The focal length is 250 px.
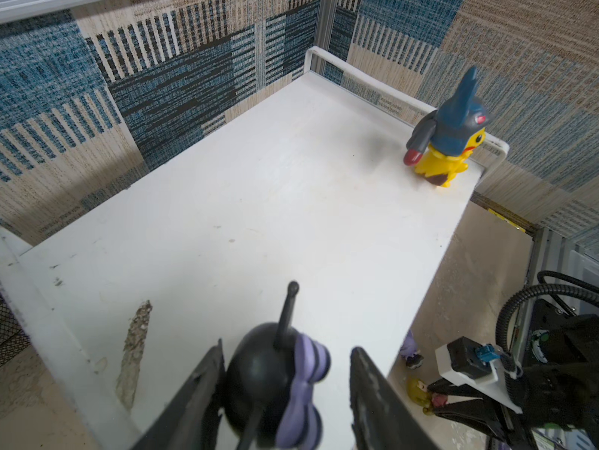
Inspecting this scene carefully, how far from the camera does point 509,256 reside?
23.93 inches

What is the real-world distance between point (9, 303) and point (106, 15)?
1.264ft

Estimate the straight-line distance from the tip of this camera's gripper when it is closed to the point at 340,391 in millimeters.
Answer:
51

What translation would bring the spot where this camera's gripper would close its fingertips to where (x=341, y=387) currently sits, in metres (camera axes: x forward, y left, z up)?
(0.035, -0.026, -0.028)

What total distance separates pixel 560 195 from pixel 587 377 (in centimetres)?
49.7

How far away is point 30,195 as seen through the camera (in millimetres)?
361

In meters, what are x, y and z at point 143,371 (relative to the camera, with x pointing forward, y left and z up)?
(0.122, 0.076, -0.067)

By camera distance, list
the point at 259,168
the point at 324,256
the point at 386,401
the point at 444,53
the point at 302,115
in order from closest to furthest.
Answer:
the point at 386,401, the point at 324,256, the point at 259,168, the point at 302,115, the point at 444,53

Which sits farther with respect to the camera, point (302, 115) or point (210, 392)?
point (302, 115)

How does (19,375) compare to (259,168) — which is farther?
(19,375)

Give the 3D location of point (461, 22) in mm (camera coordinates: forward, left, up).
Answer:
(519, -332, 387)

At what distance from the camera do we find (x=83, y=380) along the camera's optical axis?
9.7 cm

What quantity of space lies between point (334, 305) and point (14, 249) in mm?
172

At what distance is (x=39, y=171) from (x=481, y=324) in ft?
2.630

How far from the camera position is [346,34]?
67.0 centimetres

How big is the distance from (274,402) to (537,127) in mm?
741

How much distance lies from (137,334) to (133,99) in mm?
420

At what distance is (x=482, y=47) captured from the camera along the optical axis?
52.4cm

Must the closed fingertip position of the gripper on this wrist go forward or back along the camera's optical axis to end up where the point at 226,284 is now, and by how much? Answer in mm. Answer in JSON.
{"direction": "forward", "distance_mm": 53}

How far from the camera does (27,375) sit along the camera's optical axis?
0.376 metres

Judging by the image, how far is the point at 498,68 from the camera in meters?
0.529

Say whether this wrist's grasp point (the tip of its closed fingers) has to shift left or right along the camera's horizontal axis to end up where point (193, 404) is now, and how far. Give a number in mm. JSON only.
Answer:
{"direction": "left", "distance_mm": 23}

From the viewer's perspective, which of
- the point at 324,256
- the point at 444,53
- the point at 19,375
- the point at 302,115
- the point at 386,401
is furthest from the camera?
the point at 444,53

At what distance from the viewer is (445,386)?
0.376 m

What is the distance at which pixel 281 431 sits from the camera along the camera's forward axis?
7.2 centimetres

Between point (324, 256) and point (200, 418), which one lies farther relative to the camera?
point (324, 256)

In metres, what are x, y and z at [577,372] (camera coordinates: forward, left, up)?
(0.280, -0.287, -0.142)
